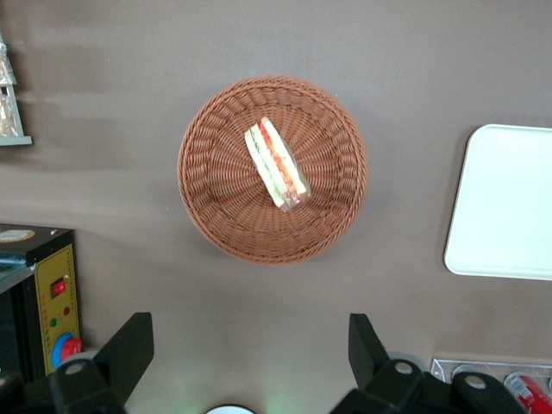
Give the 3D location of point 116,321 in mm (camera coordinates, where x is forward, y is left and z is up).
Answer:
(647, 314, -213)

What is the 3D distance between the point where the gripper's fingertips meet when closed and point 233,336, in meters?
0.53

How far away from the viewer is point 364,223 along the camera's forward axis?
1.946 feet

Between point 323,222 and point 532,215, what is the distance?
14.64 inches

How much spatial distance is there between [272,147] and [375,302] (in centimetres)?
36.0

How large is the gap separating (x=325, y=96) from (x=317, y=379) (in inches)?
21.39

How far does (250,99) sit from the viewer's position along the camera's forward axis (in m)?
0.51

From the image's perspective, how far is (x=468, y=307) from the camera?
63.4 centimetres

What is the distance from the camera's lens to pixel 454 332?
0.65 metres

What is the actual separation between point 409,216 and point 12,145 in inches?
27.24

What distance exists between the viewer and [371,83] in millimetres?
533

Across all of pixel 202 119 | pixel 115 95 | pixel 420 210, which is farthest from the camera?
pixel 420 210

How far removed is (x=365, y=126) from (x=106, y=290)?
557 millimetres

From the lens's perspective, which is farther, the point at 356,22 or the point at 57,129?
the point at 57,129

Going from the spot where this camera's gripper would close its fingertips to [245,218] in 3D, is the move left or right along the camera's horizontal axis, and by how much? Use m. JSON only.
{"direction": "left", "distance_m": 0.045}

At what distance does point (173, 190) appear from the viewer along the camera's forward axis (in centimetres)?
58.0

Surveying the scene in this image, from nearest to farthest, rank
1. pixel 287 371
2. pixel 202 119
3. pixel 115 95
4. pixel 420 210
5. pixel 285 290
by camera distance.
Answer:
pixel 202 119, pixel 115 95, pixel 420 210, pixel 285 290, pixel 287 371

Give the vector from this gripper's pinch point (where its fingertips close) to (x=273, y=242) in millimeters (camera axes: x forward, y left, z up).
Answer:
(410, -4, -1)

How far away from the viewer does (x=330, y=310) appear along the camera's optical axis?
0.64 meters

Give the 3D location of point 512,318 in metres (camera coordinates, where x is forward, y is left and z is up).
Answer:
(0.639, -0.451, -0.206)

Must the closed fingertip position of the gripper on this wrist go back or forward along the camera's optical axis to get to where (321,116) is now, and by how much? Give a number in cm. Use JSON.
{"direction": "forward", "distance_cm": 35.6}

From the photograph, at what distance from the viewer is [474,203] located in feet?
1.90

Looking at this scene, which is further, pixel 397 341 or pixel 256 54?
pixel 397 341

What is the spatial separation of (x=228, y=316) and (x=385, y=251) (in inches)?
12.63

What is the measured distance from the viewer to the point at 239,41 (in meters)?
0.52

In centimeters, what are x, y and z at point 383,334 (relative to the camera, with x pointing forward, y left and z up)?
(65.0, -20.5, -23.9)

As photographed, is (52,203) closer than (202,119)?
No
